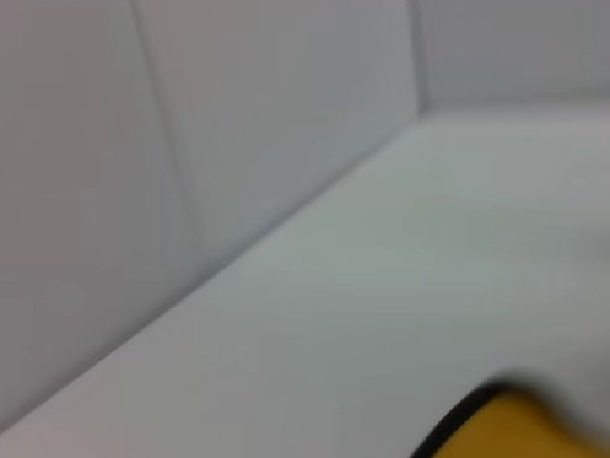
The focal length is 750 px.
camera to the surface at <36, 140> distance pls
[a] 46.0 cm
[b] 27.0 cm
a
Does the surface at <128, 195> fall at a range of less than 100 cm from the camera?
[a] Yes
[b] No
a
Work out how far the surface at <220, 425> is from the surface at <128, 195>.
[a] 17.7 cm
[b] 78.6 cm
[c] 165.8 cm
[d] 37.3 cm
a
